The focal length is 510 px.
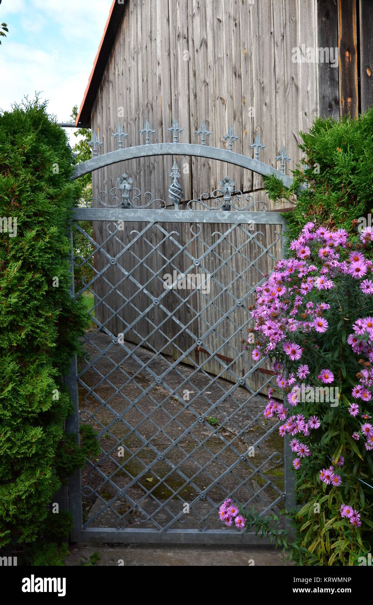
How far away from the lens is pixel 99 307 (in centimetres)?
1218

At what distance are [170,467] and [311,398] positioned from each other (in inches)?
85.1

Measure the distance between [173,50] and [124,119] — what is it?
8.52 feet

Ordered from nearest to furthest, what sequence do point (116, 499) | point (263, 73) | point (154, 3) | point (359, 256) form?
point (359, 256), point (116, 499), point (263, 73), point (154, 3)

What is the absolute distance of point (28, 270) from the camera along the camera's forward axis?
2668mm

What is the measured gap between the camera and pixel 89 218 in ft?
10.4

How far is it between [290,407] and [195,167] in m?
4.73

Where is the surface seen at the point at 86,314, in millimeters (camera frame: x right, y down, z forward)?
(-589, 68, 2979)

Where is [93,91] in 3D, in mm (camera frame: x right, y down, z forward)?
(-2132, -4826, 11594)

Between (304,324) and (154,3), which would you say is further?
(154,3)

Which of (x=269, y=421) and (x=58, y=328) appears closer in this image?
(x=58, y=328)

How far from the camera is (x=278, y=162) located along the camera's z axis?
5.14 metres

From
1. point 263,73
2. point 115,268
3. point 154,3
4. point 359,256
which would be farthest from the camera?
point 115,268

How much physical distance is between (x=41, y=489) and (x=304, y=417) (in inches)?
55.4

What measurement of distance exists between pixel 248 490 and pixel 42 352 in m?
2.19

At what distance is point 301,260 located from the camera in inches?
118

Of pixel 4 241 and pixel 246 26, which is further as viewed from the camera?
pixel 246 26

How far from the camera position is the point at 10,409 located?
2537mm

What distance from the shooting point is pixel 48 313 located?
2664 mm

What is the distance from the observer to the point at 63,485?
308 cm

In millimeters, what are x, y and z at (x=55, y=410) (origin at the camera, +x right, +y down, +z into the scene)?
(-711, 582, 2738)

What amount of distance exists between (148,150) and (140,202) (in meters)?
6.72

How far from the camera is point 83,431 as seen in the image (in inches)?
126
